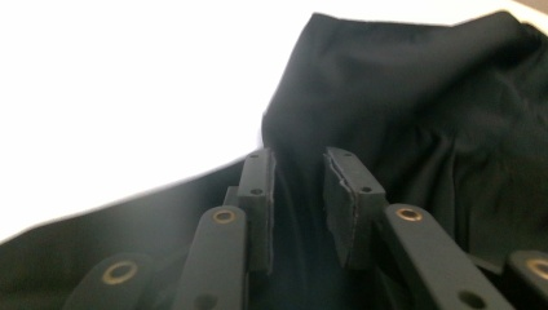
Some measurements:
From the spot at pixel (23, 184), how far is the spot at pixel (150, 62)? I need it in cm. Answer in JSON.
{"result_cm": 9.0}
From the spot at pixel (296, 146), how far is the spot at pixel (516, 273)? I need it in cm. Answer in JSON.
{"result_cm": 9.6}
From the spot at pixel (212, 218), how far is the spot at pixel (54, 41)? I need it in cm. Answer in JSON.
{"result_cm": 17.5}
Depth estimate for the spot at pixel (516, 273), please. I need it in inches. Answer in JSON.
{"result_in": 2.1}
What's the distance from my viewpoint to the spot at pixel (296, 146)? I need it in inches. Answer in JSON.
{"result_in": 5.5}
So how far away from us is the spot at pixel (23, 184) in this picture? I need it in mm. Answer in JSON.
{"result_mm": 126}
